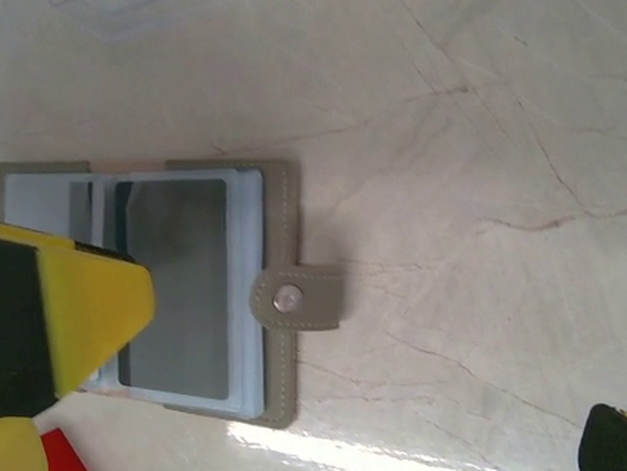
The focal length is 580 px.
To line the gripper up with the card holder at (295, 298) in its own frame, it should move 0.006 metres to the left and 0.035 metres down.
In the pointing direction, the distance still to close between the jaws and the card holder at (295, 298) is 0.097 metres.
